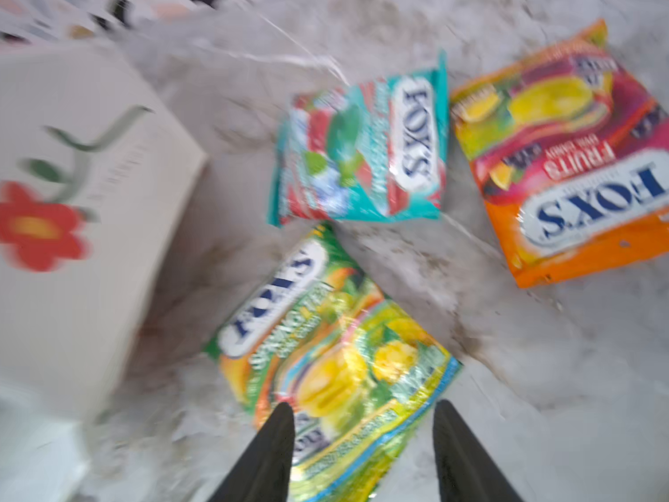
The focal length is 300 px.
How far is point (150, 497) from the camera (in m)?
0.227
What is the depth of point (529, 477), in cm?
17.9
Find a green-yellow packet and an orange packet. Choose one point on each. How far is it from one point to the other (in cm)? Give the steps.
Green-yellow packet: pixel (336, 360), depth ~ 20.2 cm
Orange packet: pixel (590, 167), depth ~ 19.5 cm
Gap across the image ~ 20.6 cm
Depth gap = 20.2 - 19.5 = 0.7 cm
Straight-line distance = sqrt(gap across the image**2 + depth gap**2) = sqrt(20.6**2 + 0.7**2) = 20.6 cm
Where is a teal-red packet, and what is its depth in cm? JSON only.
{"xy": [360, 152], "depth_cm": 23.4}
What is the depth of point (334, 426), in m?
0.195
